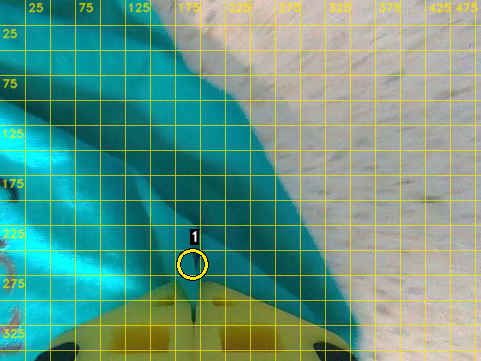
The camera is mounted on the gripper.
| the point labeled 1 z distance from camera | 9 cm |
